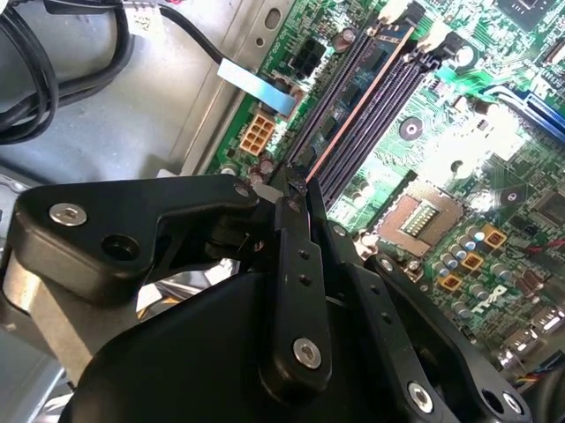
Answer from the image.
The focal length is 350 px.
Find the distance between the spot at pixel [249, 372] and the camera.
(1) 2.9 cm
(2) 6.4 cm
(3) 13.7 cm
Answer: 2
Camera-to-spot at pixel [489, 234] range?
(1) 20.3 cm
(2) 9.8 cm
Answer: 1
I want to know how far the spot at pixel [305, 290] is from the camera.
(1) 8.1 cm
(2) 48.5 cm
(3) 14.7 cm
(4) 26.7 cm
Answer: 1
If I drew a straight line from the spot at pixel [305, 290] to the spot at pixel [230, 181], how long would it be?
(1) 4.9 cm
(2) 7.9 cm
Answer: 1
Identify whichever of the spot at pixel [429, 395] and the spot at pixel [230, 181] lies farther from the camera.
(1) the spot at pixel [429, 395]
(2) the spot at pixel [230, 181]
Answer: 2
